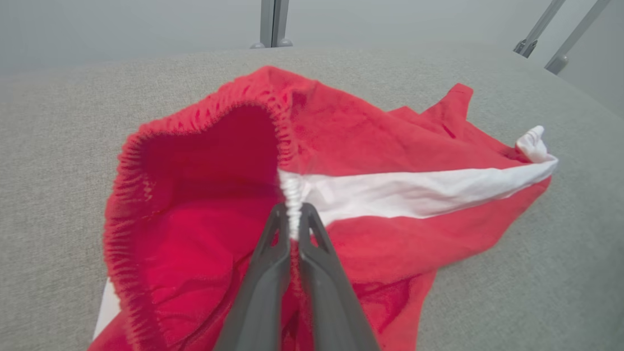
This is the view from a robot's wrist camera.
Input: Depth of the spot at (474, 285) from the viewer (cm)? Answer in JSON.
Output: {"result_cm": 18.1}
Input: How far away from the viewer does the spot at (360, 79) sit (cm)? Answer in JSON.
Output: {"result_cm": 33.1}
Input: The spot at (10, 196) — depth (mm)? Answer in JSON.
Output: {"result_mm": 160}
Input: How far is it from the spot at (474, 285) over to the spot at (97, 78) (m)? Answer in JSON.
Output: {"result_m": 0.374}
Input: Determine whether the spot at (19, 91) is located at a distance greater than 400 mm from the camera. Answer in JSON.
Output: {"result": false}
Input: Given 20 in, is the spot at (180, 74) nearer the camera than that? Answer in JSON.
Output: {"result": true}
